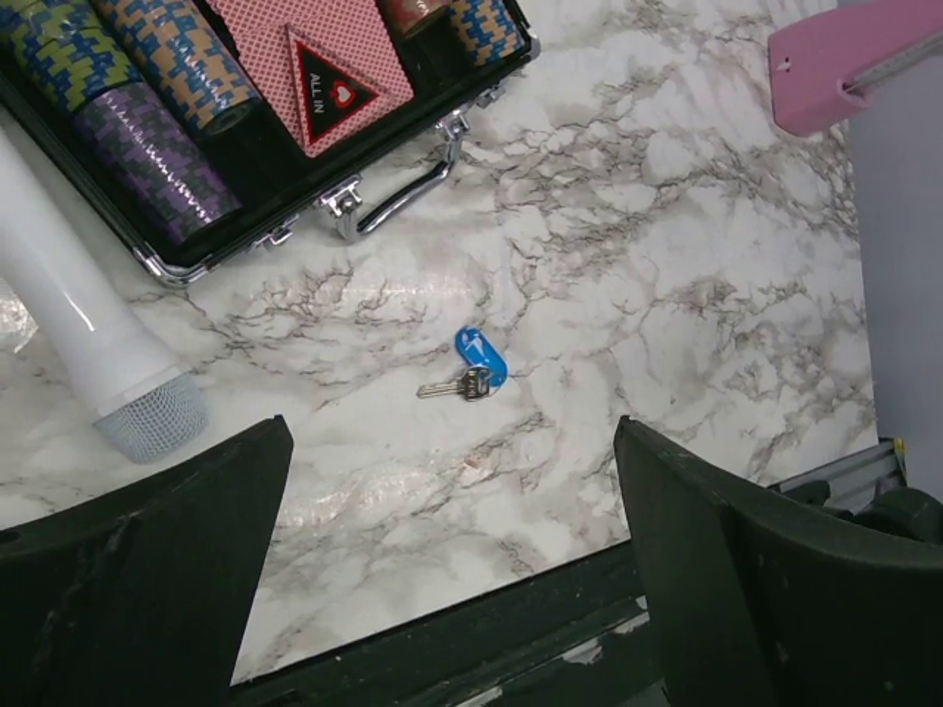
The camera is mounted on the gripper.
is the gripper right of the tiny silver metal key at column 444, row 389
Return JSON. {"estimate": true}
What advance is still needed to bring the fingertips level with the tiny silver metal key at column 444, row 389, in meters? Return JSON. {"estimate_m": 0.153}
